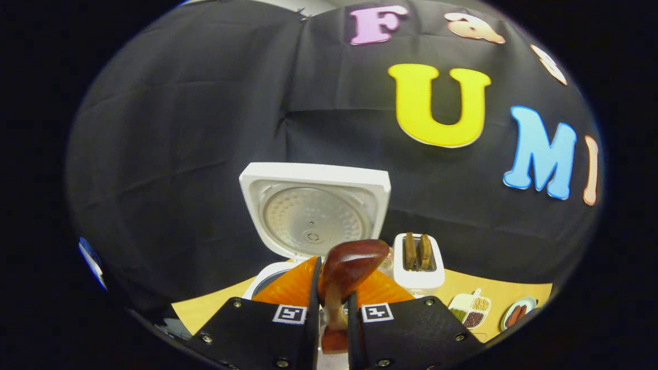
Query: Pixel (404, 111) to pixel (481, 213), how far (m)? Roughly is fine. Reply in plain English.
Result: About 0.46 m.
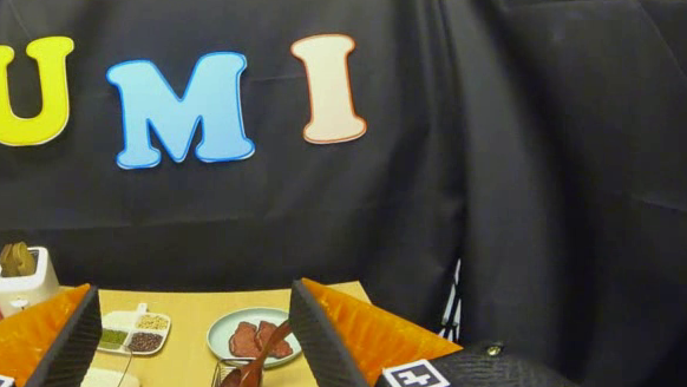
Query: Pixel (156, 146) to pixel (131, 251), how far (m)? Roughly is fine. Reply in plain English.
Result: About 0.33 m.
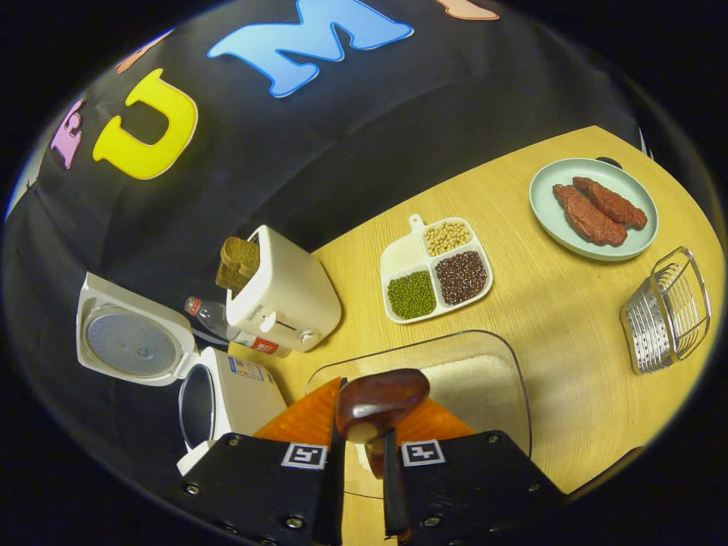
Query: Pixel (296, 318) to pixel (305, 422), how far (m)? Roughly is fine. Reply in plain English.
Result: About 0.26 m.
